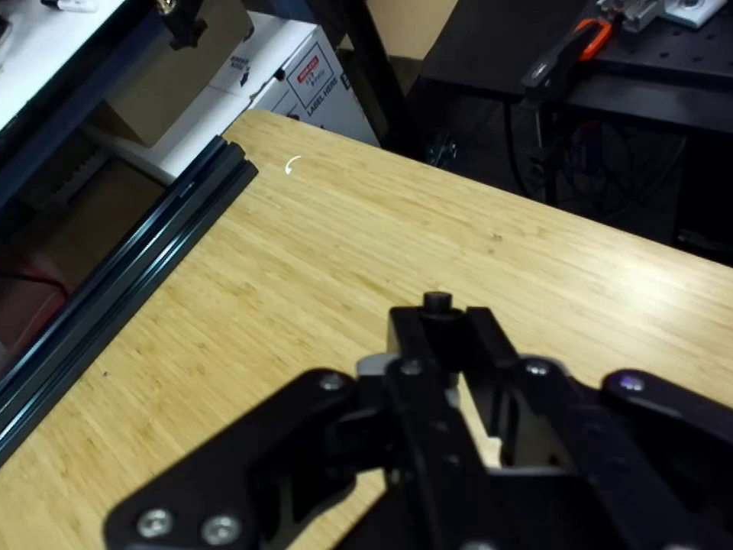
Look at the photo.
What's the camera's distance to the spot at pixel x=217, y=53?
Answer:
The camera sees the spot at pixel x=217, y=53 at a depth of 0.859 m.
Camera-wise, the spot at pixel x=174, y=284 or the spot at pixel x=263, y=444, which is closer?
Answer:
The spot at pixel x=174, y=284 and the spot at pixel x=263, y=444 differ in depth, and the closer of them is the spot at pixel x=263, y=444.
Estimate depth: the dark metal rail seen at x=84, y=328.
Answer:
From the lens, the dark metal rail seen at x=84, y=328 is about 0.554 m away.
does the spot at pixel x=266, y=141 exceed 1 m in distance from the camera
(yes/no)
Answer:
no
Estimate the camera's range to the spot at pixel x=539, y=363.
Answer:
As far as I can tell, the spot at pixel x=539, y=363 is 0.131 m from the camera.
Is the distance from the camera to the spot at pixel x=555, y=39 greater than the distance to the spot at pixel x=601, y=410? (yes/no)
Answer:
yes
what's the real distance the dark metal rail seen at x=84, y=328 to the spot at pixel x=601, y=410
Answer:
Between the dark metal rail seen at x=84, y=328 and the spot at pixel x=601, y=410, the distance is 0.556 m.
